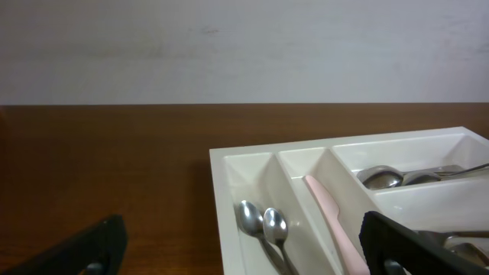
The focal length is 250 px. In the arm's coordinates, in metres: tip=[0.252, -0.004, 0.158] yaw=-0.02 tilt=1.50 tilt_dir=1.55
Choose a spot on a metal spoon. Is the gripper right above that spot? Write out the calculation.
Metal spoon: pixel (273, 221)
Where the gripper would land: below the image
Gap right in the image: about 0.035 m
Gap up in the image: about 0.130 m
Image right, in the arm's axes = (cos(yaw), sin(yaw)) = (cos(-0.02), sin(-0.02)) = (1.000, -0.020)
Image up, in the arm's axes = (-sin(yaw), cos(yaw)) = (0.020, 1.000)
Move = gap right * image right + gap up * image up = 0.035 * (1.000, -0.020) + 0.130 * (0.020, 1.000) = (0.038, 0.129) m
Goal = tip + move = (0.252, -0.004) + (0.038, 0.129) = (0.290, 0.125) m
Length of the move = sqrt(0.038^2 + 0.129^2) = 0.134 m
Lined up (within 0.02 m)? 0.134 >= 0.02, so no
